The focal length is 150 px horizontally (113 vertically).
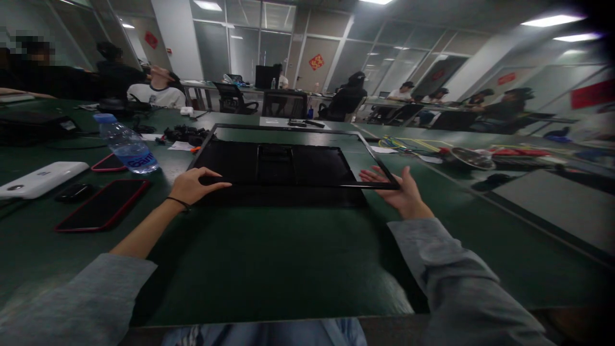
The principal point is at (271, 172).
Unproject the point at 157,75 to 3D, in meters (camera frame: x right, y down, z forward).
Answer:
(-1.069, -1.207, 1.395)

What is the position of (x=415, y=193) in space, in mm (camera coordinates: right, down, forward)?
(309, 58, 319)

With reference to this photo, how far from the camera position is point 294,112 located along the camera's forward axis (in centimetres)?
451.4

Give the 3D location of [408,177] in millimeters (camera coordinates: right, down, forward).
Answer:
(311, 15, 338)

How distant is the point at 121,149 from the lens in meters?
0.394

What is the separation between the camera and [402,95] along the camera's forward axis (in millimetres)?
4111

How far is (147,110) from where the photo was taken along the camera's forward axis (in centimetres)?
99.4

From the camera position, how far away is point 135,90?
1.466 metres

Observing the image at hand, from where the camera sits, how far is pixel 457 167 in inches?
26.22

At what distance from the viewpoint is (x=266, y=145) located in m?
0.525

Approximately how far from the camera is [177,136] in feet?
2.128

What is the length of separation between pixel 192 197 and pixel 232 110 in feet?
8.787

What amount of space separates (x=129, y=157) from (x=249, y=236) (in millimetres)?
426

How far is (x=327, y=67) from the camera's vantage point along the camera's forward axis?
5002 mm
